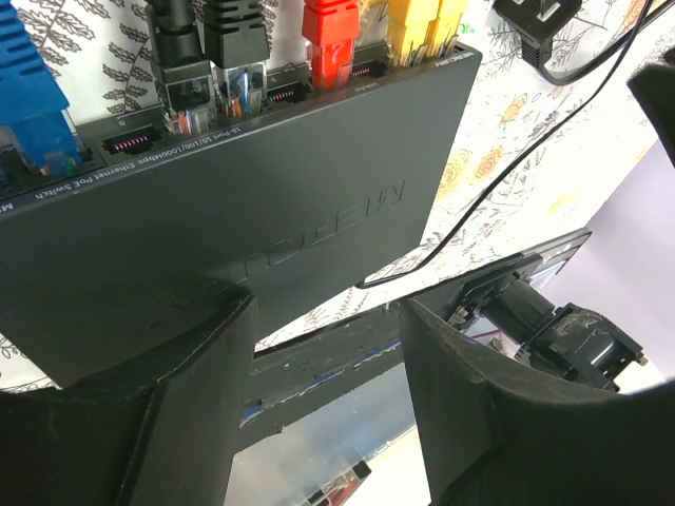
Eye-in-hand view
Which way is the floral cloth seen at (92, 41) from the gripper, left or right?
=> Left.
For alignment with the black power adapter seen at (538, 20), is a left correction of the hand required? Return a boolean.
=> False
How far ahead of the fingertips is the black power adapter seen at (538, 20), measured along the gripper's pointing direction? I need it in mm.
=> Approximately 90 millimeters.
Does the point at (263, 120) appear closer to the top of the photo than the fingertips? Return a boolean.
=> True.
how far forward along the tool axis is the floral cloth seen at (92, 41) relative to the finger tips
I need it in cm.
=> Approximately 1.3 centimeters.
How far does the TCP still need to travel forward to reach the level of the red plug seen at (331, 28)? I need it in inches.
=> Approximately 1.2 inches.
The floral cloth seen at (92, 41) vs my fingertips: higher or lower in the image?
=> Higher.
